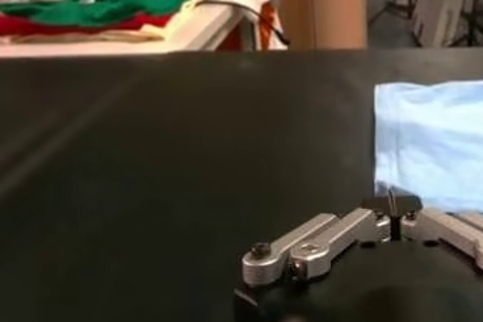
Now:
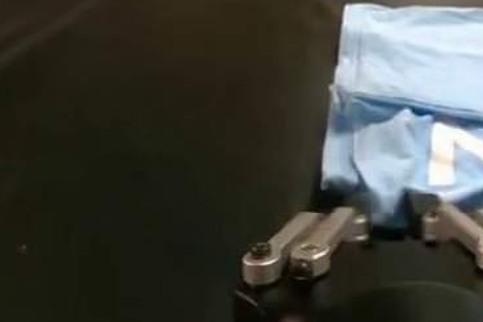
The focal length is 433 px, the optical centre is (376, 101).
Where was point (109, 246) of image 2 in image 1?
out of view
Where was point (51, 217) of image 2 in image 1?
out of view
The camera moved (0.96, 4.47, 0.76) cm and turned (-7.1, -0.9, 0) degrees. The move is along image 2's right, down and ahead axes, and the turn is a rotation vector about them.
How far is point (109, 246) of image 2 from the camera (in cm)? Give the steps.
Match in image 1: out of view, so can't triangulate
Estimated depth ≈ 20.3 cm
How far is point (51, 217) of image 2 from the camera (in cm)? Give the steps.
Match in image 1: out of view, so can't triangulate
Estimated depth ≈ 21.7 cm
